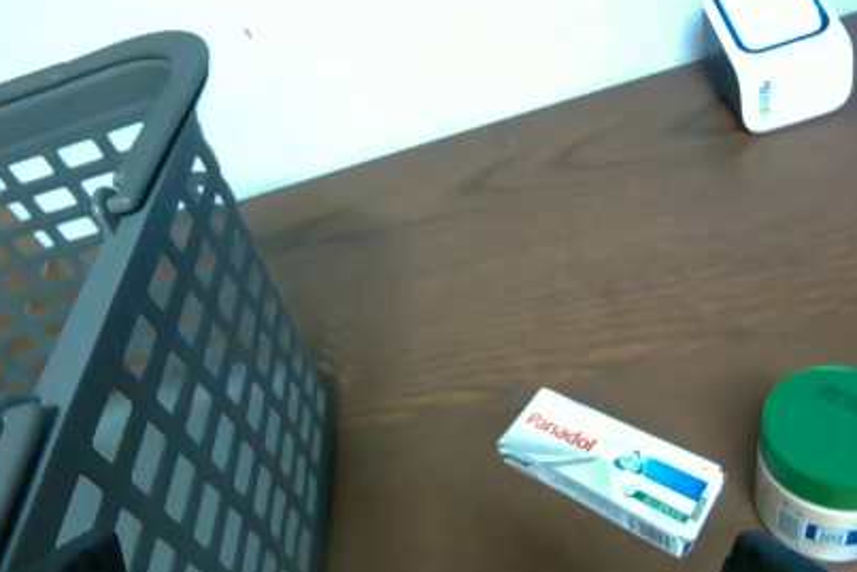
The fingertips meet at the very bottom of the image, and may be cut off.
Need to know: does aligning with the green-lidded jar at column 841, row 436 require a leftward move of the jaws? No.
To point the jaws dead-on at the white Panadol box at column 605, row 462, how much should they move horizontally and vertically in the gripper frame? You'd move 10.4 centimetres to the right and 17.3 centimetres down.
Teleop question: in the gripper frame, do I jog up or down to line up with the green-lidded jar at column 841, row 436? To aim directly at the green-lidded jar at column 841, row 436, the end effector must shift, in its own frame, down.
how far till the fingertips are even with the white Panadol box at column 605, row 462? Roughly 24.9 centimetres ahead of the tips.
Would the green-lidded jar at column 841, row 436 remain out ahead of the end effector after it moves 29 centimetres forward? No.
